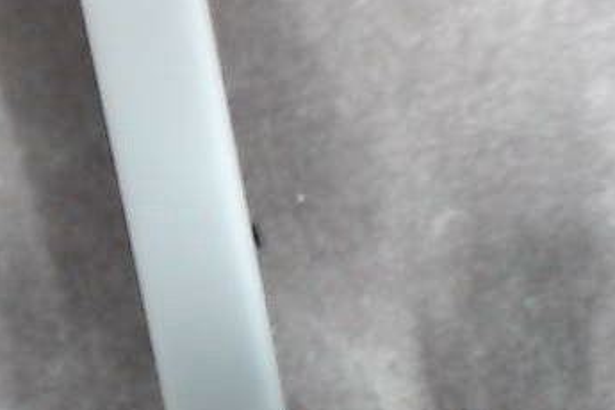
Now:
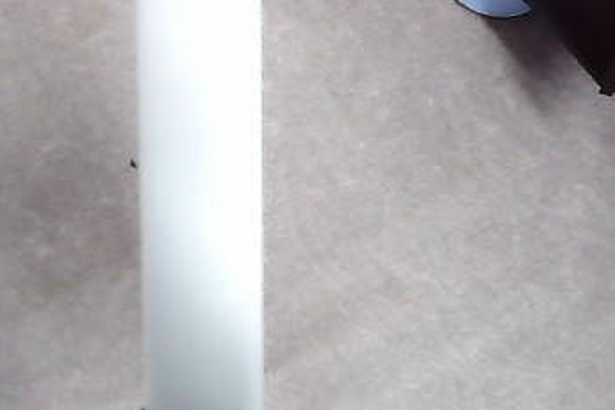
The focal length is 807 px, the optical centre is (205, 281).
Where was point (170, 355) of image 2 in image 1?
moved
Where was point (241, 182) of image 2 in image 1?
moved
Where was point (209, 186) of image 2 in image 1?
moved
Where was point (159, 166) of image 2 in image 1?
moved
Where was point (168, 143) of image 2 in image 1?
moved
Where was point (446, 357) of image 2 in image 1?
out of view
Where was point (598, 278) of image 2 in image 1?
out of view
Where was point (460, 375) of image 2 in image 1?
out of view
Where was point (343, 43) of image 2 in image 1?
out of view
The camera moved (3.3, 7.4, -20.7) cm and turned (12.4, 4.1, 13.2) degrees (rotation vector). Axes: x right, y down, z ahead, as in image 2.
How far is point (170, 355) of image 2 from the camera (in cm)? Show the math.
In image 1: it moved, so can't triangulate
Depth by eye ≈ 11.7 cm
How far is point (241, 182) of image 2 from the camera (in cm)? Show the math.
In image 1: it moved, so can't triangulate
Depth by eye ≈ 11.5 cm
